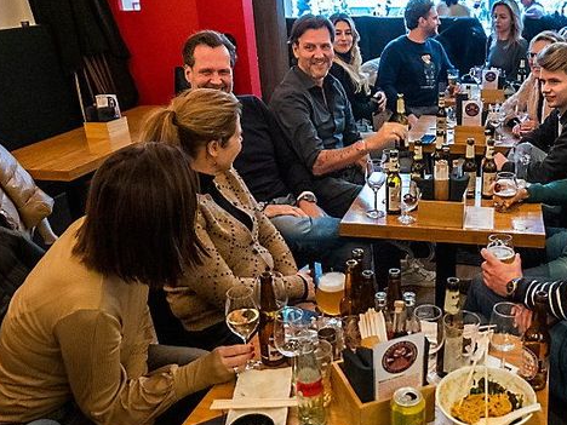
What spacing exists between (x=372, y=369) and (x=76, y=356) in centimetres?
77

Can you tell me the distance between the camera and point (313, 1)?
30.5 ft

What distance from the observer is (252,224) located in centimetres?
247

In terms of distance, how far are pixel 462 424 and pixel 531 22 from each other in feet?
23.6

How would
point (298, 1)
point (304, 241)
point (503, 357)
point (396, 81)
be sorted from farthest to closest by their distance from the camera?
point (298, 1)
point (396, 81)
point (304, 241)
point (503, 357)

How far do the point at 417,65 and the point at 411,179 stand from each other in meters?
2.77

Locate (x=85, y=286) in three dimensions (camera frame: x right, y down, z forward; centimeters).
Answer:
(-49, 19, 161)

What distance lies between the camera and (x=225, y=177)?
2.51 metres

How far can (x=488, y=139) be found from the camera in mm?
3499

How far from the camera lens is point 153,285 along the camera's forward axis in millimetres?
1738

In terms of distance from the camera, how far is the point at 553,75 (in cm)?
308

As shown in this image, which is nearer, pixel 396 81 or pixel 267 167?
pixel 267 167

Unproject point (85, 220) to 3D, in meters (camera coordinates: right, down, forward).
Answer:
(-0.51, 0.02, 1.69)

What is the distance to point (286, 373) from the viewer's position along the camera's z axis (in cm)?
159

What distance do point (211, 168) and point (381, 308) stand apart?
0.89 metres

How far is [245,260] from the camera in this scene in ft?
7.65

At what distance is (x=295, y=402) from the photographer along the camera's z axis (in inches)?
58.4

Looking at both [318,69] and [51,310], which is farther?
[318,69]

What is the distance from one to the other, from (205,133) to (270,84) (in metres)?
3.85

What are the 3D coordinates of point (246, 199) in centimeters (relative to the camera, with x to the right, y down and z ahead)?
(-14, -5, 259)

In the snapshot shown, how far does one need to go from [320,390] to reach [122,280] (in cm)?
61

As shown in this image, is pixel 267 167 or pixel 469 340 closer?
pixel 469 340

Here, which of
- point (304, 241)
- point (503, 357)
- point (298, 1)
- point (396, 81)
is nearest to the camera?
point (503, 357)
